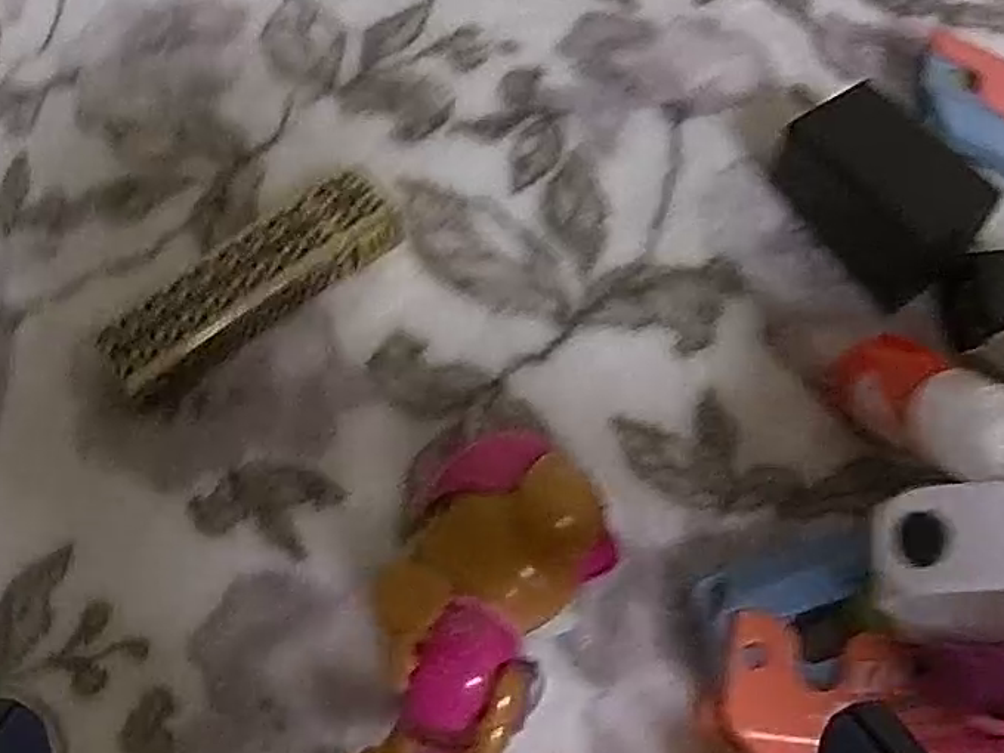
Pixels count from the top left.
**In a per-half count of items, which half's total, right or left, does the grey tape roll add to?**
right

**Which wording, closer to or farther from, turns 'the grey tape roll is ___ the lens than the black block at [883, 194]' into an incorrect statement?**
farther from

**After turning this image a quarter turn clockwise, is the black block at [883, 194] above or below the gold patterned bar?**
below

**Which side of the grey tape roll needs a block so the gold patterned bar can't slide sideways into it, right or left, from the camera's view?**
left

**Suppose a person claims the grey tape roll is closer to the lens than the black block at [883, 194]. Is that person right or wrong?**
right

**Which direction, left or right from the camera's perspective, does the black block at [883, 194] travel if someone pushes it directly away from the brown-and-pink toy dog?**
right

